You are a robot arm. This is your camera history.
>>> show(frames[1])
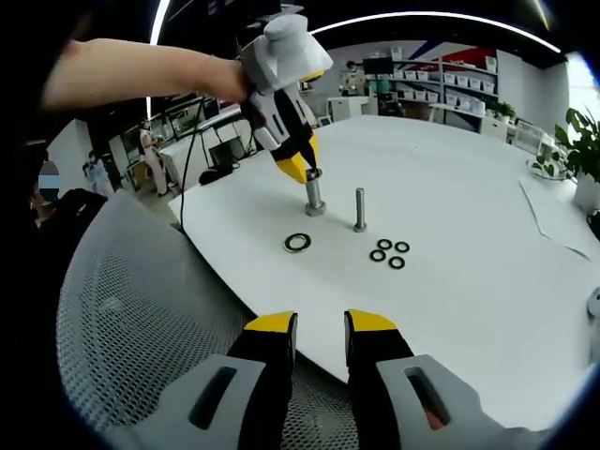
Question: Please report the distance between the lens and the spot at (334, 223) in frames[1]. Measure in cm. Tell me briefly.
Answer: The depth is 27.7 centimeters.

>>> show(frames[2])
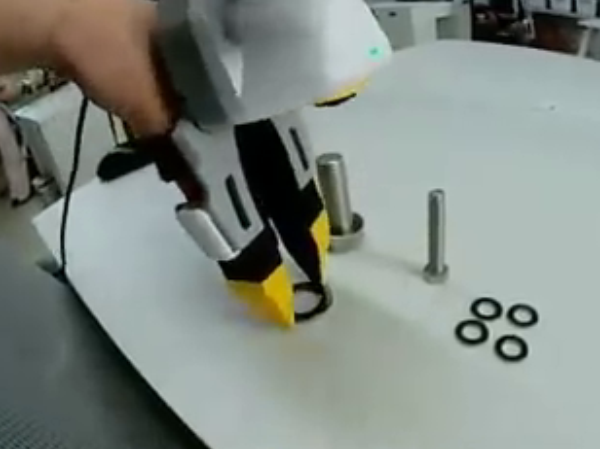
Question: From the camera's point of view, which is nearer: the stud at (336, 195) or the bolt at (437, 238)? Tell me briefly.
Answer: The bolt is closest.

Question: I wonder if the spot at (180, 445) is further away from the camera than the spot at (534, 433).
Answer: yes

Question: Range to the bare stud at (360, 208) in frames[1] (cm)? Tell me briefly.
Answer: About 23.8 centimeters from the camera.

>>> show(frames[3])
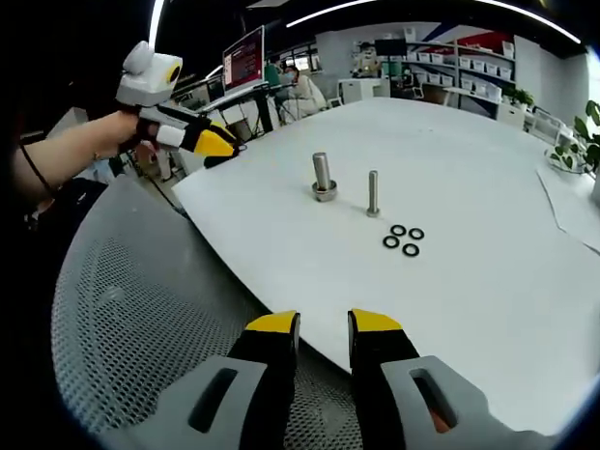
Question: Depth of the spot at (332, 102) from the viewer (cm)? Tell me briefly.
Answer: 225.8 centimeters or so.

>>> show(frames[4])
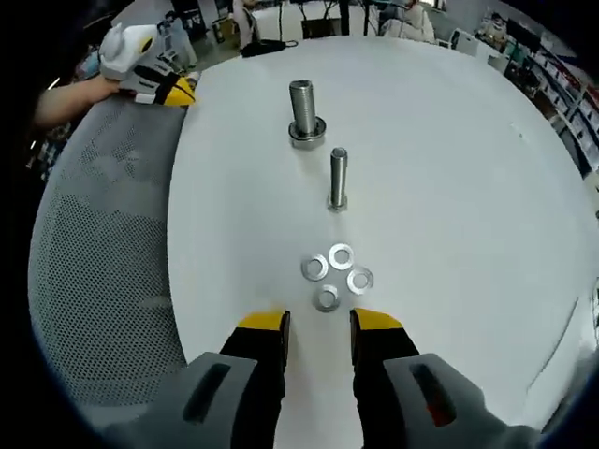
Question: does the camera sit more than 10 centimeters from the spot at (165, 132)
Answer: yes

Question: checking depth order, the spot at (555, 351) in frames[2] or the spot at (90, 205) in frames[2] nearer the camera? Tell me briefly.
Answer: the spot at (555, 351) in frames[2]

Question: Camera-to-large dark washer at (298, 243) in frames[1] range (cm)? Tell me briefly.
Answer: I'd estimate 25.7 centimeters.

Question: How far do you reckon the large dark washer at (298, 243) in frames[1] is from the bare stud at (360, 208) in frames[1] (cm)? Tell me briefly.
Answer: ~9.1 centimeters

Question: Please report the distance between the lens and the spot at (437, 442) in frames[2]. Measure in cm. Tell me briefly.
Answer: Around 15.5 centimeters.

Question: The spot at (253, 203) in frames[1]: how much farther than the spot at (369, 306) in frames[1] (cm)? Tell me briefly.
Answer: I'd say 19.3 centimeters.

